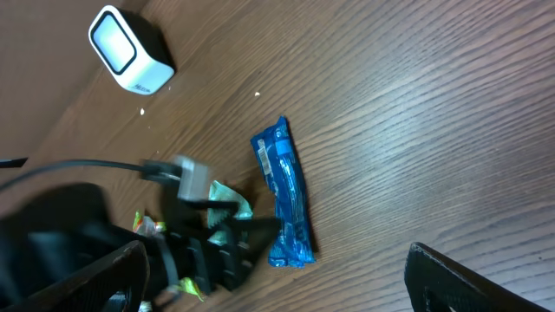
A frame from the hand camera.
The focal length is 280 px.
What's the camera's distance to the spot at pixel 105,188? Round it.

Estimated at 64 cm.

Please tell me the depth of the spot at pixel 542,201 as seen from the camera. Round it.

Its depth is about 26 cm.

Camera distance of the spot at pixel 62,74? Round it.

Depth: 63 cm.

In this picture, how far from the camera is the spot at pixel 339,30? Round it.

Around 34 cm.

Give me the range from the camera to the spot at pixel 412,103. Round it.

The depth is 31 cm.

More than 70 cm between the camera and the spot at pixel 449,201? Answer yes or no.

no

